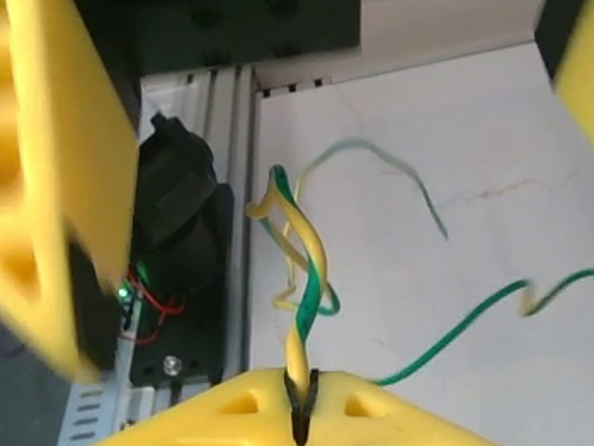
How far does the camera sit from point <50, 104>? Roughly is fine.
87 mm
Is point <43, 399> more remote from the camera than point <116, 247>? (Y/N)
Y
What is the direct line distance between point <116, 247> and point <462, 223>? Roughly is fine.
447 mm
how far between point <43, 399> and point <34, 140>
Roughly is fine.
477 mm
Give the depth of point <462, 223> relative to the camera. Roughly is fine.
530 mm
